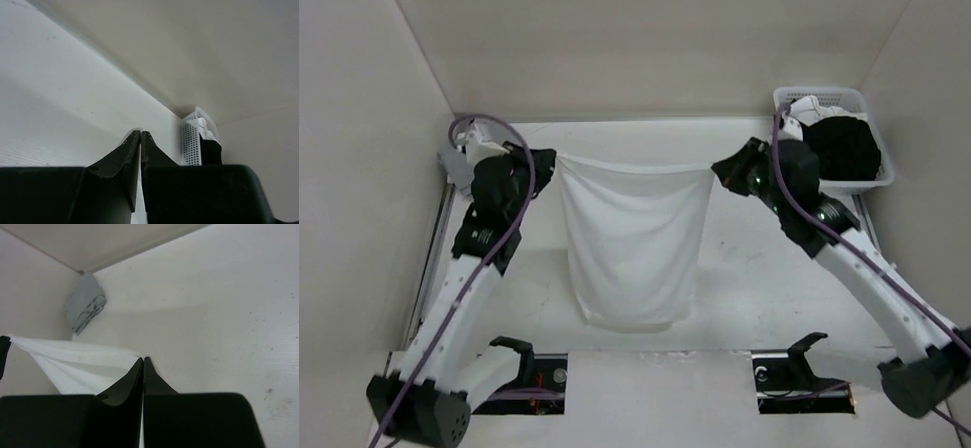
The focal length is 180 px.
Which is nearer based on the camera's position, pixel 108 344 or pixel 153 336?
pixel 153 336

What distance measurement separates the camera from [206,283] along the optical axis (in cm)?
46.8

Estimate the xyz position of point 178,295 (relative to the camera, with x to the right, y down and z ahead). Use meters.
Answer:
(0.079, -0.117, 0.510)

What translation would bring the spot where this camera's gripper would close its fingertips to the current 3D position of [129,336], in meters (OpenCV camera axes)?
(-0.061, -0.021, 0.436)

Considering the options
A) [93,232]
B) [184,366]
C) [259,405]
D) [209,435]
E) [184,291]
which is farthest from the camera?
[93,232]

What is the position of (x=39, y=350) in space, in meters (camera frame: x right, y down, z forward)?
(-0.179, 0.020, 0.296)

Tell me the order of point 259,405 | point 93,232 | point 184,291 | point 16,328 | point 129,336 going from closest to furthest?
1. point 259,405
2. point 184,291
3. point 129,336
4. point 93,232
5. point 16,328

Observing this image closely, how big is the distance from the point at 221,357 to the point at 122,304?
15.19 inches

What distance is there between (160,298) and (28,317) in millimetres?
543

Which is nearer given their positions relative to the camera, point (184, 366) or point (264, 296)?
point (264, 296)

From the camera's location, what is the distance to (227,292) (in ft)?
1.407

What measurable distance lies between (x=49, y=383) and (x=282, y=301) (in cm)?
85.5

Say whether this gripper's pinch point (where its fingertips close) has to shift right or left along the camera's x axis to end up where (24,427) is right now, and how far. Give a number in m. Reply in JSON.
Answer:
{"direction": "left", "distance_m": 0.016}

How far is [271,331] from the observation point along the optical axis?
0.358 meters

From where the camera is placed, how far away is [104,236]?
2.083 ft

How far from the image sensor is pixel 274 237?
0.396 m

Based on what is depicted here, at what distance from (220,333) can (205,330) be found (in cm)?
3.6

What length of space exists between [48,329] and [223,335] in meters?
0.709

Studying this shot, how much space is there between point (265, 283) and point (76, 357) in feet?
1.302

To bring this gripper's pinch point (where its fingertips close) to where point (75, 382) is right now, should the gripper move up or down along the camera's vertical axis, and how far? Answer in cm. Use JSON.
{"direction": "down", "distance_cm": 4.7}

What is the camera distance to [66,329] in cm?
85.3

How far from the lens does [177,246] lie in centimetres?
55.6

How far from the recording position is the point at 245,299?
401 millimetres

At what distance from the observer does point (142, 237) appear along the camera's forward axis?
0.622 m

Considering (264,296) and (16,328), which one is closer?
(264,296)

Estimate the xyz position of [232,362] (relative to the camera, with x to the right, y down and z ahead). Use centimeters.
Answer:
(17.4, 5.3, 38.7)

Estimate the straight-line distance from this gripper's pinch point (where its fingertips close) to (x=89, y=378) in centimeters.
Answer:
13.3
